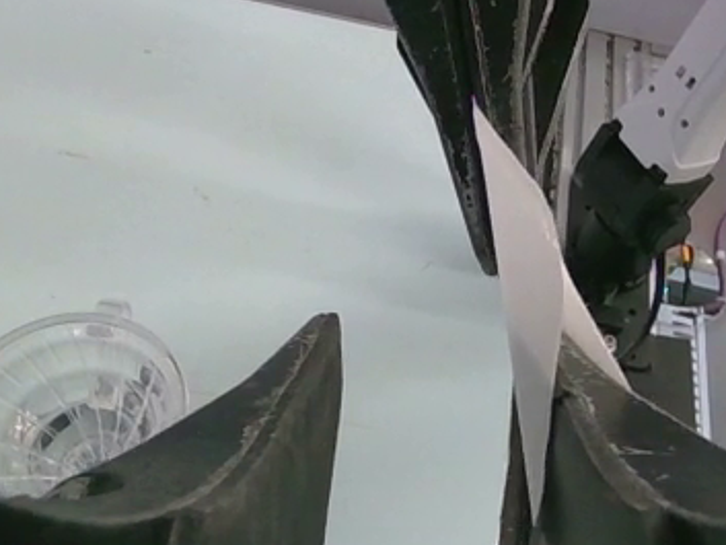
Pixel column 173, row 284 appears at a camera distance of 63.0 cm.
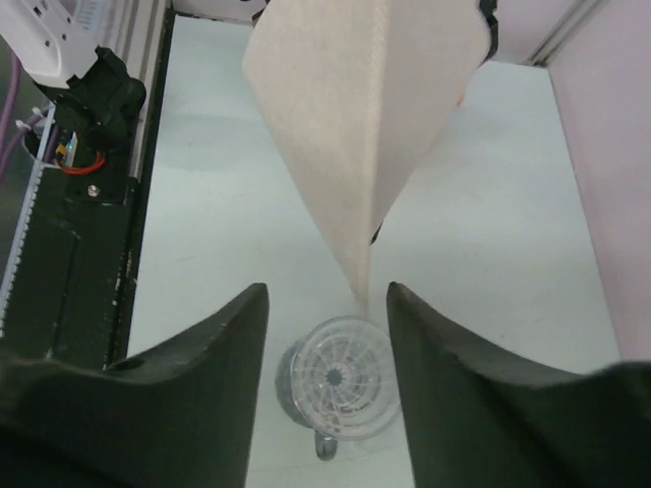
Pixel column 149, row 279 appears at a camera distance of 51.2 cm.
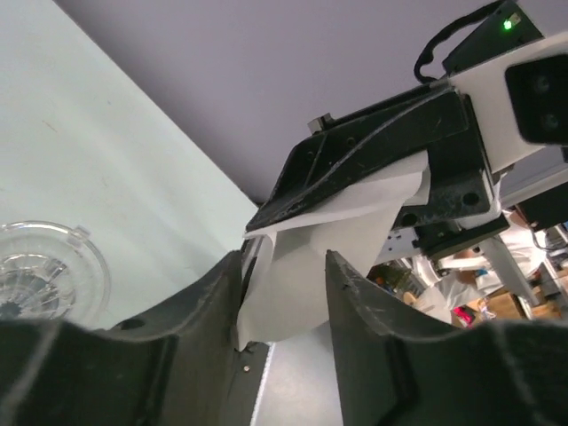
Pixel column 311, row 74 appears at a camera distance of 71.9 cm.
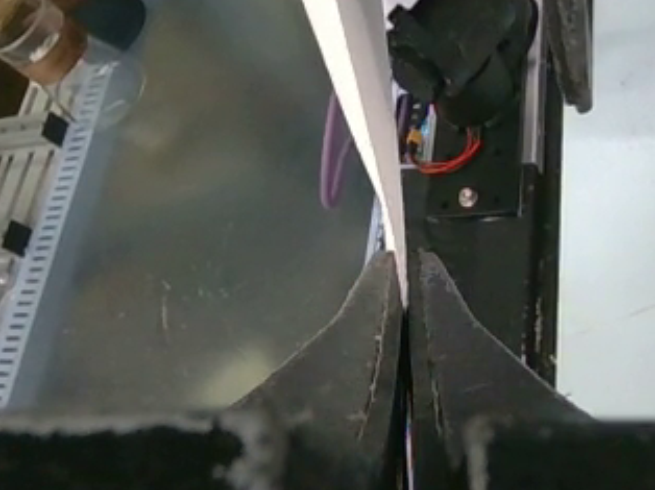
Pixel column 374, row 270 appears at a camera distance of 12.8 cm.
